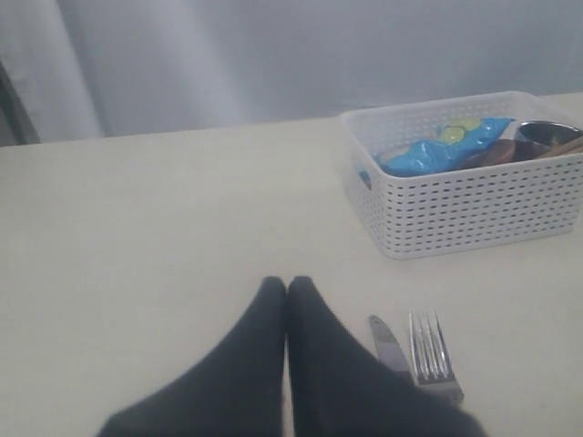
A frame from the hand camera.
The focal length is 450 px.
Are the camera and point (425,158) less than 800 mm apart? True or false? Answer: true
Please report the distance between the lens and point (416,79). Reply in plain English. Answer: The distance from the camera to point (416,79) comes out to 764 mm.
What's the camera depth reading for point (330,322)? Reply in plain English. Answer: The distance between the lens and point (330,322) is 90 mm.
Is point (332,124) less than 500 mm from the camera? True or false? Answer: false
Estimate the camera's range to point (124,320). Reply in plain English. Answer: Point (124,320) appears at a camera distance of 360 mm.
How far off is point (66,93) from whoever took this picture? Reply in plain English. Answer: The estimated depth of point (66,93) from the camera is 669 mm.
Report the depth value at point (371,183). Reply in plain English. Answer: The distance from the camera to point (371,183) comes out to 397 mm.
